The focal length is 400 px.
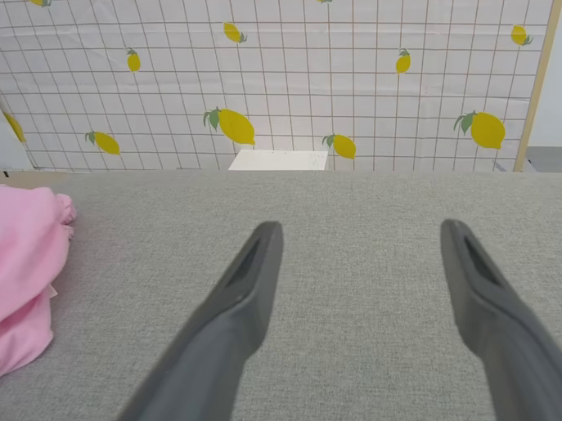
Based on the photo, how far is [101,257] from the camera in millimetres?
361

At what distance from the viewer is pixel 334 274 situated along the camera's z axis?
301 mm

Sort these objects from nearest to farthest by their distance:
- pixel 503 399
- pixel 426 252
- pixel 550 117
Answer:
pixel 503 399, pixel 426 252, pixel 550 117

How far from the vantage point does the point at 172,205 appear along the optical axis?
41.9 cm

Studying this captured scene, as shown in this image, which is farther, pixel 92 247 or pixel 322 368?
pixel 92 247

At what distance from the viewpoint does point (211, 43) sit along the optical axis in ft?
2.860

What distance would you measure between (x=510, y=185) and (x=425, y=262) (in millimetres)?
169

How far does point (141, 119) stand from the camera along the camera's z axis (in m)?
1.018

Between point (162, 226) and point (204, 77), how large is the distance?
62.3 centimetres

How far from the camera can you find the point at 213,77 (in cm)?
91.5

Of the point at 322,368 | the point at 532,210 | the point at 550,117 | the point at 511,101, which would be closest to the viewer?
the point at 322,368

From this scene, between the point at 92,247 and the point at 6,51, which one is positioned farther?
the point at 6,51

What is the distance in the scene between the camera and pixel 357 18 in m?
0.781

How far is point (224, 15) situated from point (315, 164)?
14.13 inches

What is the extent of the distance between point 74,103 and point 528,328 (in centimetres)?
113.6

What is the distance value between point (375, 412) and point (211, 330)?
0.173 meters

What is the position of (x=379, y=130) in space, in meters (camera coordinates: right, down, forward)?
(0.231, -0.190, 0.905)

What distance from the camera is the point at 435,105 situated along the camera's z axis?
84.4 cm

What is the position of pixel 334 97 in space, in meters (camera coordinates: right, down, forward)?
(0.122, -0.257, 0.884)

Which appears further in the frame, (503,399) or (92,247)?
(92,247)

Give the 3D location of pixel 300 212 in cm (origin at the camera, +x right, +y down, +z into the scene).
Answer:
(1.9, 0.1, 37.9)

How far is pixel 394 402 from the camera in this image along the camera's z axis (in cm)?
21.5

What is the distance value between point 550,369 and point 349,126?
89.4 cm
